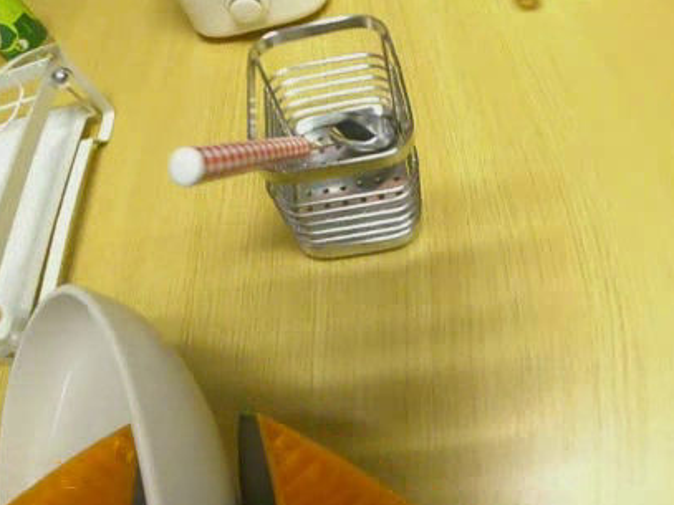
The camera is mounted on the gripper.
Q1. Give a pixel on the basket, and its distance along the optical axis in millimeters. Not visible? Then just say n/a.
A1. (343, 163), 235 mm

Q2. I want to know how far the worktop at (592, 252) is from the camera. Answer in millimeters. Not visible? Then just say n/a.
A2. 274

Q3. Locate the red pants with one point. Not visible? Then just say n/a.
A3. n/a

